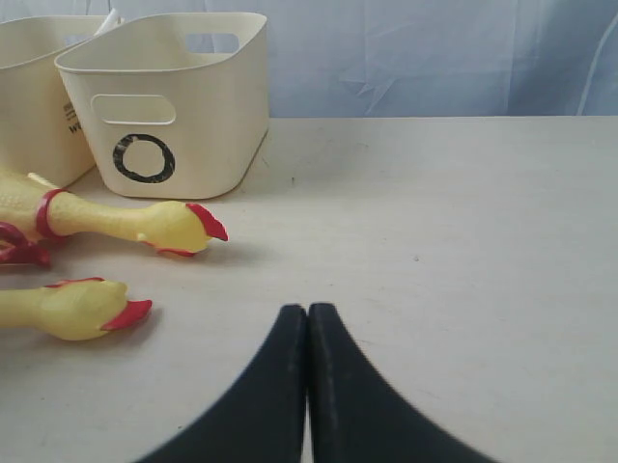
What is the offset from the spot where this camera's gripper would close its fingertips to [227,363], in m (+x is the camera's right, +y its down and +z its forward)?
(-0.055, 0.073, 0.210)

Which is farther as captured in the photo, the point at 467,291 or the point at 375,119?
the point at 375,119

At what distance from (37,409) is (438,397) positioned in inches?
10.05

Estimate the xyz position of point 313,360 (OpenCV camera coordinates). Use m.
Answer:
(0.001, 0.029, 0.093)

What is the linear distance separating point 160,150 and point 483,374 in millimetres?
347

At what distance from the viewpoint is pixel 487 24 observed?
2.319ft

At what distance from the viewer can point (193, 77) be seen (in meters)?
0.419

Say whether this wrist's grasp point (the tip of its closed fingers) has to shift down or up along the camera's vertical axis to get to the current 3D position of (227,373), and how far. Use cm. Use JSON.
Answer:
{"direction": "down", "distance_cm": 7.8}

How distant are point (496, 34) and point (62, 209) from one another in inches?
24.88

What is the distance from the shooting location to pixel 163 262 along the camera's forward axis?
0.425m

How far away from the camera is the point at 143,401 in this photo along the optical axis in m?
0.308

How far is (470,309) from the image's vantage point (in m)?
0.362

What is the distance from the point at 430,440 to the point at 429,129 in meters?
0.605

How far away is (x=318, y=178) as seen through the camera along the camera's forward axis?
1.768ft

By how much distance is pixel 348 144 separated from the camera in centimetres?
60.9

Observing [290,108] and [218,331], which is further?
[290,108]

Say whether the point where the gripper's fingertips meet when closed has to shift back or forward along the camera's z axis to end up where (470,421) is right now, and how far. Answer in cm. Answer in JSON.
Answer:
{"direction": "forward", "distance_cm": 16.7}

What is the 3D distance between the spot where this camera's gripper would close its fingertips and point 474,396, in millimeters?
225

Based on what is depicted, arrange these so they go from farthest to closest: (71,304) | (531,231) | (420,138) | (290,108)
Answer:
(290,108)
(420,138)
(531,231)
(71,304)

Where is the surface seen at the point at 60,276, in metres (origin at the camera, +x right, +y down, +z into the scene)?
(-0.215, 0.056, 0.416)

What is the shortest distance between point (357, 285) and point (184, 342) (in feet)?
0.463

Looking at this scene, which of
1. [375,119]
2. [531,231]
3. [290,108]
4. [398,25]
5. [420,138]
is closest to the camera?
[531,231]

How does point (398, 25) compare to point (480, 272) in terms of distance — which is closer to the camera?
point (480, 272)

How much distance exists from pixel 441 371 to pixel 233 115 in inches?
12.03

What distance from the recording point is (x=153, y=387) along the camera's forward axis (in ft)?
1.038

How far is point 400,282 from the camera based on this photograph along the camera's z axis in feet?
1.279

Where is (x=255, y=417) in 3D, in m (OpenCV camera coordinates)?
(-0.008, 0.030, 0.070)
